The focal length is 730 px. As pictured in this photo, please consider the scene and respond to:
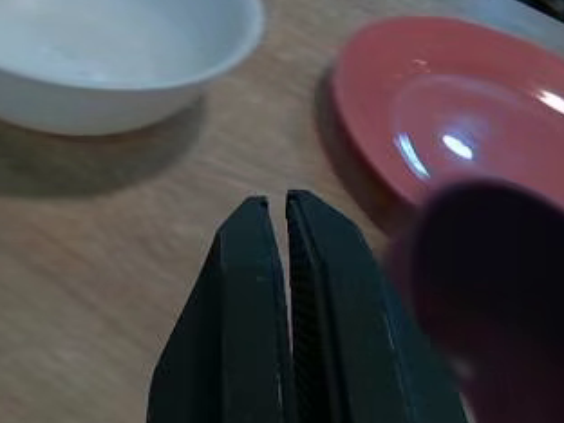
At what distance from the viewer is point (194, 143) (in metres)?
0.300

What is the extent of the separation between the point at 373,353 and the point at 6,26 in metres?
0.273

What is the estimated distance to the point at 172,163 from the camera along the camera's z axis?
0.287 metres

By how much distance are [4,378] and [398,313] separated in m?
0.155

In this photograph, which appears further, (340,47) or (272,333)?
(340,47)

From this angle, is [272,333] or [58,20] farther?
[58,20]

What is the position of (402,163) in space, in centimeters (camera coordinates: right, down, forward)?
(5.1, -2.1, 32.5)

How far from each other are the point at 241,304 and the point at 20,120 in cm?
18.7

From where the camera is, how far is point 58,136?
274 mm

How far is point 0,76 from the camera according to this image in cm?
21.7

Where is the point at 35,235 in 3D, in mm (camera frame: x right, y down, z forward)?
(-82, 8, 240)

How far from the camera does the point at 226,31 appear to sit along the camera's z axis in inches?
11.48

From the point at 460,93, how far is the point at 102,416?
0.869ft

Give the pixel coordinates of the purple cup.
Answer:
(561,367)

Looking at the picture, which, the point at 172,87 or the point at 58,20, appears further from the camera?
the point at 58,20

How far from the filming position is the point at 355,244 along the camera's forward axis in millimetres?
91

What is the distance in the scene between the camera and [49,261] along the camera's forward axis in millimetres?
235

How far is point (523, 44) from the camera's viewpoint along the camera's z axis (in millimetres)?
430
